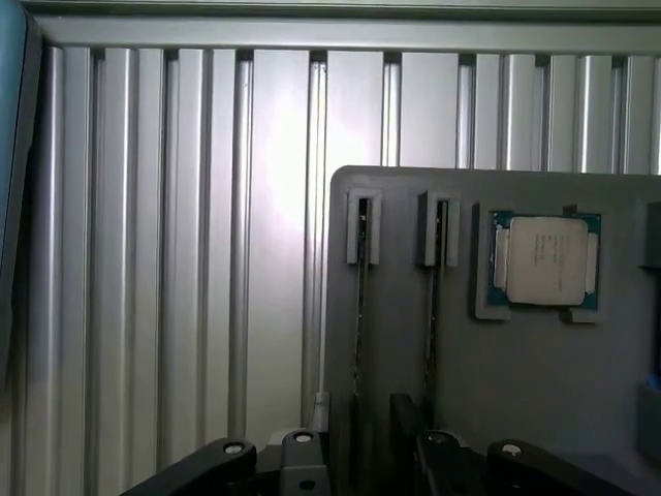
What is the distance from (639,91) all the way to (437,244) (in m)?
0.143

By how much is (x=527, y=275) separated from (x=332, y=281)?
3.76 inches

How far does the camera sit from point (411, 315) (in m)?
0.209

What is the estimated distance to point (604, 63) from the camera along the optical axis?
0.214 m

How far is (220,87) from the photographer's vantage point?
218mm

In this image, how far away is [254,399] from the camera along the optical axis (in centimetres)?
21.9

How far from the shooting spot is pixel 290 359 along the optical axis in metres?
0.219

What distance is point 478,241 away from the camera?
199mm

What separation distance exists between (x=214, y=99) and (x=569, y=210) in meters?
0.193

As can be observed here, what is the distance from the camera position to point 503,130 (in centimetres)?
21.7

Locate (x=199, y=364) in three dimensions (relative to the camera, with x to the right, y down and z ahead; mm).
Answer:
(-71, 61, 221)

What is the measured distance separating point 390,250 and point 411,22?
4.88 inches

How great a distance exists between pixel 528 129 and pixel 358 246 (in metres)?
0.114

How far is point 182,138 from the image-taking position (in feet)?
0.718

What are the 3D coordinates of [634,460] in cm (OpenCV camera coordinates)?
(15.7, 10.7, 20.8)

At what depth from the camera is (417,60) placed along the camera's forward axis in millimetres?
216

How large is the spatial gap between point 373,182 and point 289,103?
0.206 feet

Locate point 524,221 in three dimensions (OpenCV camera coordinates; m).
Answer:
(0.094, -0.015, 0.195)
